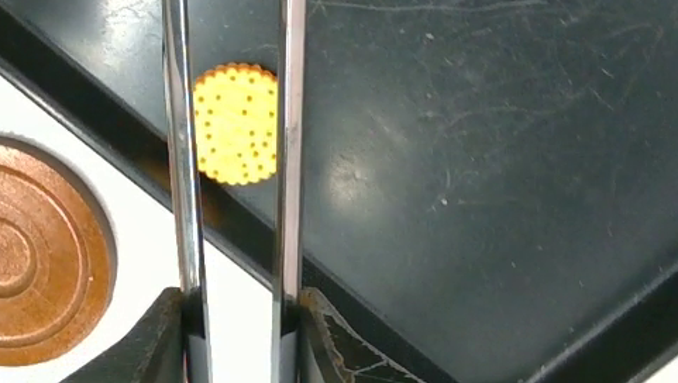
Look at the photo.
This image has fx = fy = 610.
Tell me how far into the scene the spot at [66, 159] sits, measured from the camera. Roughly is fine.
about 10 in
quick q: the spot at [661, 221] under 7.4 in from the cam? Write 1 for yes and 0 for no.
0
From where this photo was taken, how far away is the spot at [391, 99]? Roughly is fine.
about 10 in
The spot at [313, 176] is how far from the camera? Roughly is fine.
about 10 in
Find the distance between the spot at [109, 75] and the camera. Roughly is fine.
about 9 in
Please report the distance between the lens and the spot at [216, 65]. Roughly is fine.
about 10 in
